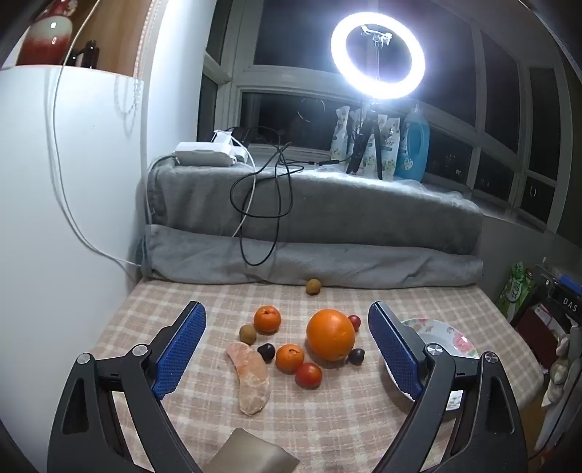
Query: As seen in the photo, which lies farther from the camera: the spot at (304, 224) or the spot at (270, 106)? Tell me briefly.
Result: The spot at (270, 106) lies farther out.
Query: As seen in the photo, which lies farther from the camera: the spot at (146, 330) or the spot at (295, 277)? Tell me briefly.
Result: The spot at (295, 277) lies farther out.
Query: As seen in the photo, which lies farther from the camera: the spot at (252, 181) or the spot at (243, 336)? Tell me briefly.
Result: The spot at (252, 181) lies farther out.
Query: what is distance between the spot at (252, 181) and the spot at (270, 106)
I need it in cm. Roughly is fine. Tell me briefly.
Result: It comes to 85 cm.
